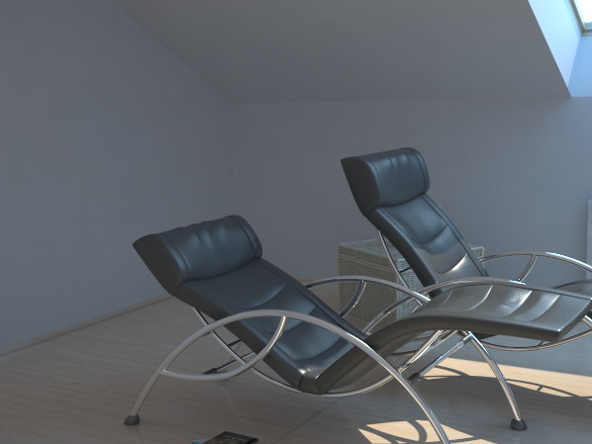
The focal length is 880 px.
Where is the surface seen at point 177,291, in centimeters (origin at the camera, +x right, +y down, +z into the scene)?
(-55, 32, 410)

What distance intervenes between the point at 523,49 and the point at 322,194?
2.22 m

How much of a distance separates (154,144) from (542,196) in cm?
292

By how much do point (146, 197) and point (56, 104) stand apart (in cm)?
111

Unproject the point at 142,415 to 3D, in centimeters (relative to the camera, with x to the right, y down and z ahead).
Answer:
(-78, 98, 444)

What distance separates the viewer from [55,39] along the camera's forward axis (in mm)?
5849

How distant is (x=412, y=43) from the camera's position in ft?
19.3

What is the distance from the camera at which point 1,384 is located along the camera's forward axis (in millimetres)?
5009

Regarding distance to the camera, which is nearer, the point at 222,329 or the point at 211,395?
the point at 211,395

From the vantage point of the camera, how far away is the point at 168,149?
6.91m

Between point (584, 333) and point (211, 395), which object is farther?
point (211, 395)

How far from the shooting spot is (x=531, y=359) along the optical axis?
5138 mm

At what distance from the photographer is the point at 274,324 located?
4.18 meters

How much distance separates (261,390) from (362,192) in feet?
3.96

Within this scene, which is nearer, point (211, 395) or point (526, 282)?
point (211, 395)

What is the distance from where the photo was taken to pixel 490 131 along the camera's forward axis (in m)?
6.47

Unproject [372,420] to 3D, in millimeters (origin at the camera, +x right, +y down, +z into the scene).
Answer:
(375, 973, 4269)

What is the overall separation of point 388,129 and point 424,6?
1573mm

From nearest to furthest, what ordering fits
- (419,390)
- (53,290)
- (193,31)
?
(419,390) → (53,290) → (193,31)

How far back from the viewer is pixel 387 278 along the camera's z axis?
5766 mm

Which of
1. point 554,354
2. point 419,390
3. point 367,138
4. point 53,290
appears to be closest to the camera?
point 419,390

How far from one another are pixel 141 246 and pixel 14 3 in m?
2.27

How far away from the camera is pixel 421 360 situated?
5.19m
